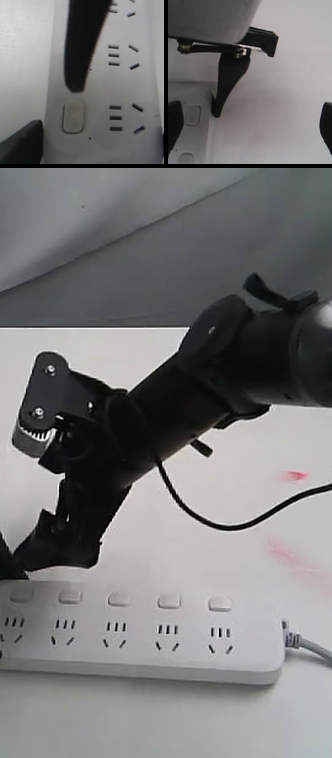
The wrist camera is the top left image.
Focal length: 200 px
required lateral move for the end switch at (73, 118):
left
